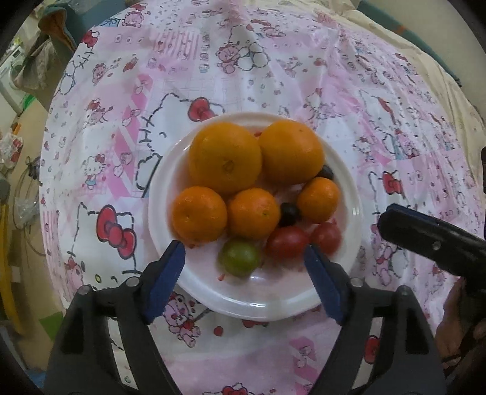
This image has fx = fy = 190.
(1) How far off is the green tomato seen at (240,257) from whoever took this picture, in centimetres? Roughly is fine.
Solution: Roughly 14 cm
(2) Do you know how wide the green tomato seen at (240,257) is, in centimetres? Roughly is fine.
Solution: Roughly 3 cm
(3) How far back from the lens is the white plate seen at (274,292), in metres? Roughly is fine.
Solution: Roughly 0.14 m
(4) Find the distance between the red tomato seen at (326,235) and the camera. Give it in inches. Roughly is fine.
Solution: Roughly 6 in
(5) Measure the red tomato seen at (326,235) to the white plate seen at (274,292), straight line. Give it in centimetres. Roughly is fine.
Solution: Roughly 7 cm
